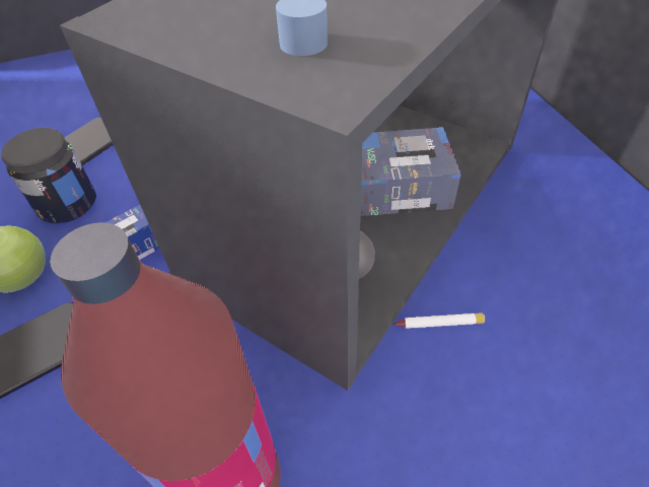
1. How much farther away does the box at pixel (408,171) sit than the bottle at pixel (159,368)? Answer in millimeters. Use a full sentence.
Along the depth axis, the box at pixel (408,171) lies beyond the bottle at pixel (159,368) by 352 millimetres.
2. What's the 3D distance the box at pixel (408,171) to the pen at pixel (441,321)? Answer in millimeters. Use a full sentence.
In the real scene, the box at pixel (408,171) and the pen at pixel (441,321) are separated by 174 millimetres, point to point.
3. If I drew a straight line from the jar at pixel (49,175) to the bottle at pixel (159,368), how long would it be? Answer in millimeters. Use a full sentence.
The 3D distance between the jar at pixel (49,175) and the bottle at pixel (159,368) comes to 459 millimetres.
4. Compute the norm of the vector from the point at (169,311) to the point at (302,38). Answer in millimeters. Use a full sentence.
A string stretched from the point at (169,311) to the point at (302,38) would measure 178 millimetres.
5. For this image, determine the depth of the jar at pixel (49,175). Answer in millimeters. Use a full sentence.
The jar at pixel (49,175) is at a depth of 584 millimetres.
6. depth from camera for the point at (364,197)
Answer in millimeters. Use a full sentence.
In this image, the depth of the point at (364,197) is roughly 587 millimetres.
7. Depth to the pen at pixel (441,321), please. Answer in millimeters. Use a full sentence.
The camera is separated from the pen at pixel (441,321) by 519 millimetres.
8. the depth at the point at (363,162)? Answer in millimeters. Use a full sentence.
From the lens, the point at (363,162) is about 588 millimetres away.
